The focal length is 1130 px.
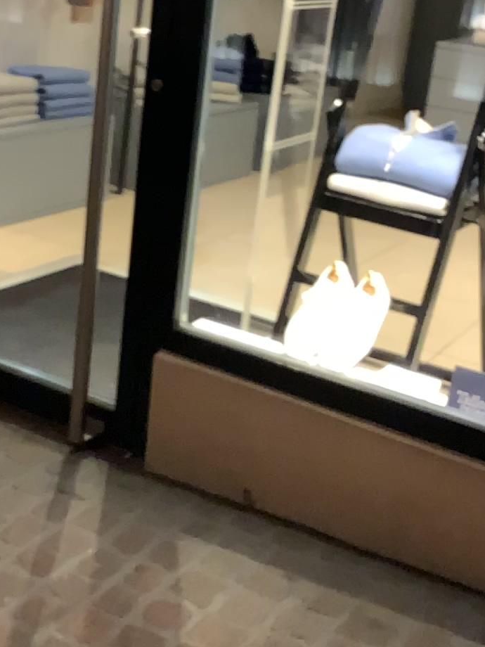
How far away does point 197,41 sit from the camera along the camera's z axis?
99.3 inches

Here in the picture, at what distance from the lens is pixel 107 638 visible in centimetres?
222

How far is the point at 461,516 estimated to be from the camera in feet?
8.04

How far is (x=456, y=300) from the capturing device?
462cm

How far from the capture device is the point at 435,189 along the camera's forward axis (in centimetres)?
287

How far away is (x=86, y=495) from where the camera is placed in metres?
2.70

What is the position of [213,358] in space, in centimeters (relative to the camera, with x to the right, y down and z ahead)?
(-7, 8, 273)

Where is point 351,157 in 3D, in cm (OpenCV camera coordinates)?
(28, -43, 294)

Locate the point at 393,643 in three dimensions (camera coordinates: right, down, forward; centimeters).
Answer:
(29, 61, 227)

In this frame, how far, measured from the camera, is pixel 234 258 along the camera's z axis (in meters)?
4.79

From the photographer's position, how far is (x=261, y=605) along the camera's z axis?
234 cm

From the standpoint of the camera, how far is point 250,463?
105 inches
